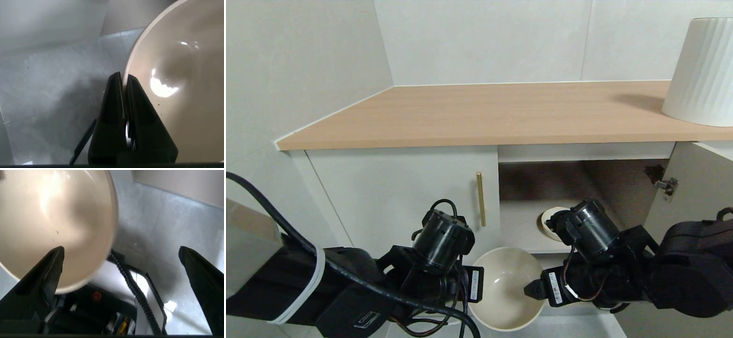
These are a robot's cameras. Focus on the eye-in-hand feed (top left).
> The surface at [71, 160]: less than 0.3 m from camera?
nope
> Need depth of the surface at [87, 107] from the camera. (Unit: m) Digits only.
0.651
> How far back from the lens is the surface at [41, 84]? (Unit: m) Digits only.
0.609
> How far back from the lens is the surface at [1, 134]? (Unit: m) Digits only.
0.549
